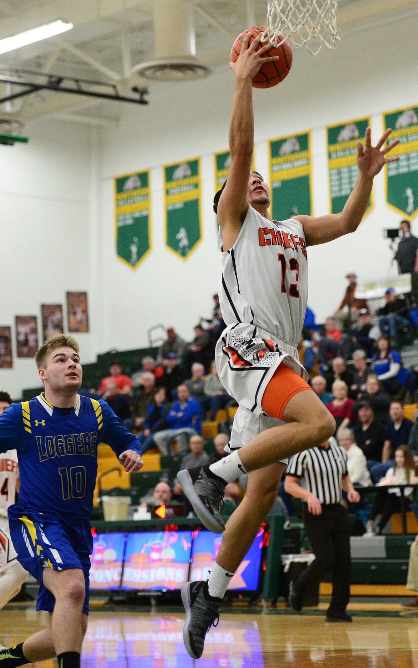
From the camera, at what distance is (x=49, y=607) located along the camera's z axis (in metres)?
4.87

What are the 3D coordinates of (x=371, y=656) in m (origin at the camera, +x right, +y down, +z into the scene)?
(1.08, 2.15, 6.15)

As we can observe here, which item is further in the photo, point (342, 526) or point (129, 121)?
point (129, 121)

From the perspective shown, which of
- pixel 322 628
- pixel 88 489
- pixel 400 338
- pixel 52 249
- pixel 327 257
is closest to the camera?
pixel 88 489

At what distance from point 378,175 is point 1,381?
35.8ft

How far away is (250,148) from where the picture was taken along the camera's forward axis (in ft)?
16.0

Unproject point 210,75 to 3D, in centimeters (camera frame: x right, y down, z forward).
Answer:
(3, -540, 1930)

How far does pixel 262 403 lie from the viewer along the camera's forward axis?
4.79 metres

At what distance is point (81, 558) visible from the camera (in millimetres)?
4961

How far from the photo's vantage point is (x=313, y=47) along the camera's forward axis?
20500mm

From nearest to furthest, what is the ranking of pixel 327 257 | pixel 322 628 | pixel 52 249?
pixel 322 628, pixel 327 257, pixel 52 249

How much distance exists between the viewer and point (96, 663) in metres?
6.41

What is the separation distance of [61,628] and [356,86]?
18377 mm

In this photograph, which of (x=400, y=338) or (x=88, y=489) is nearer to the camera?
(x=88, y=489)

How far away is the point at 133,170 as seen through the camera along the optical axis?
2581cm

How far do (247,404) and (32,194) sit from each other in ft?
71.8

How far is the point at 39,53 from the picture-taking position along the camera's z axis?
75.3ft

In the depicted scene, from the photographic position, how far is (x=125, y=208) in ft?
84.8

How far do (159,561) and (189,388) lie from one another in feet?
24.2

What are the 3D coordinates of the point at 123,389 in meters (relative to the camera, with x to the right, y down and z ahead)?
(-1.87, 1.22, 20.27)

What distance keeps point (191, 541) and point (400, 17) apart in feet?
45.3

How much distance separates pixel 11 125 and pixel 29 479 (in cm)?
1934

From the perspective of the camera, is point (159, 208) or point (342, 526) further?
point (159, 208)
